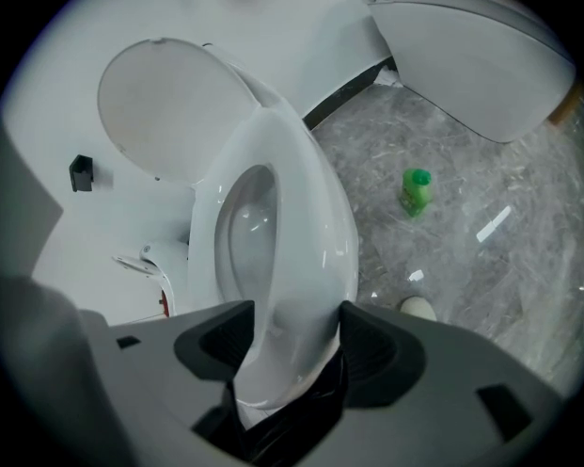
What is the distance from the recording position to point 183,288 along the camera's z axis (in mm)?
726

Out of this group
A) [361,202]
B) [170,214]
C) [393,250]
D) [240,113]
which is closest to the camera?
[240,113]

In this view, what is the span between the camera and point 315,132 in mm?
714

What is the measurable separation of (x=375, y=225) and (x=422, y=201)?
0.229 metres

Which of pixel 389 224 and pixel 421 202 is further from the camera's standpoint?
pixel 389 224

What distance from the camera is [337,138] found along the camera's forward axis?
625 mm

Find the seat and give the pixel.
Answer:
[313, 238]

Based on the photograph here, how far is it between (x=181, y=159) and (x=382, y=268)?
0.728 m

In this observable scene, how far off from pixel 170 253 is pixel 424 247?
1305 mm

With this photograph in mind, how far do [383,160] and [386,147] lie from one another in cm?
6.7

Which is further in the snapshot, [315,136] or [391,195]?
[315,136]

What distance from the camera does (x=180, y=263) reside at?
77.1 cm

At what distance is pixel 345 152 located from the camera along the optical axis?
0.592 metres

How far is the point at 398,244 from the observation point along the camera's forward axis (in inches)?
16.92

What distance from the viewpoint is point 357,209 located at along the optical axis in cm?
53.7

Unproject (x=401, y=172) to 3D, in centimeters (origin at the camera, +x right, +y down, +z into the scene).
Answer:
(42.0, -23.4, 44.0)

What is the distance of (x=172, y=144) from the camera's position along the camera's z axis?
27.4 centimetres

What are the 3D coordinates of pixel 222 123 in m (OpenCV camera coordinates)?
(-0.170, -0.265, 0.273)
